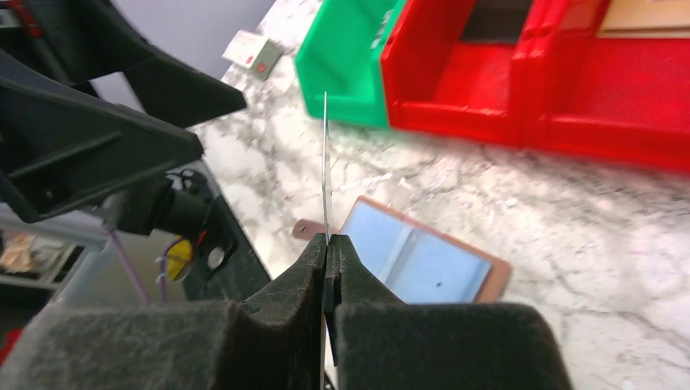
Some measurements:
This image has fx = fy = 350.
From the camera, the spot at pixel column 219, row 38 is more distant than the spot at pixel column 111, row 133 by 50 centimeters.
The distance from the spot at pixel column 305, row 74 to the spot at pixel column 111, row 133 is 25 centimeters.
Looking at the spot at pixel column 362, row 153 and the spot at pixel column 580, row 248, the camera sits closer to the spot at pixel column 580, row 248.
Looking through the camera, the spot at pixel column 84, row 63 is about 22 centimeters away.
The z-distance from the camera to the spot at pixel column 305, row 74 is 38 centimeters.
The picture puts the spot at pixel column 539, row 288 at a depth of 24 centimeters.
